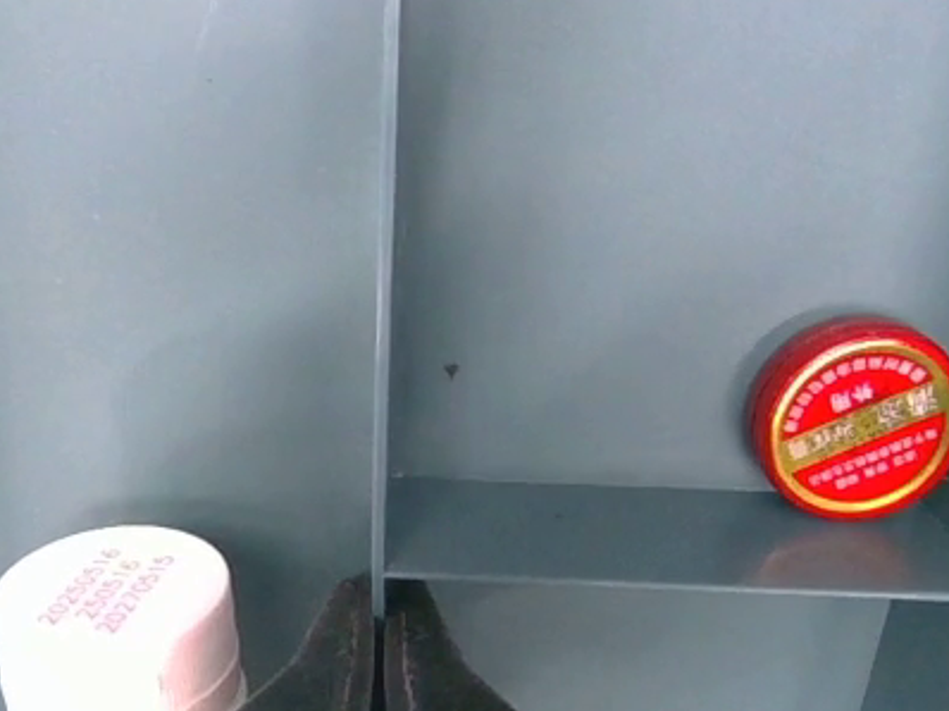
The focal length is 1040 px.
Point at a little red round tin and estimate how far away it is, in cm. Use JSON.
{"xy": [859, 399], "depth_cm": 12.8}
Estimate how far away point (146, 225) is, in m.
0.13
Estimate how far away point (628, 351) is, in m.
0.14
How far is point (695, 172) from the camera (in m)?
0.13
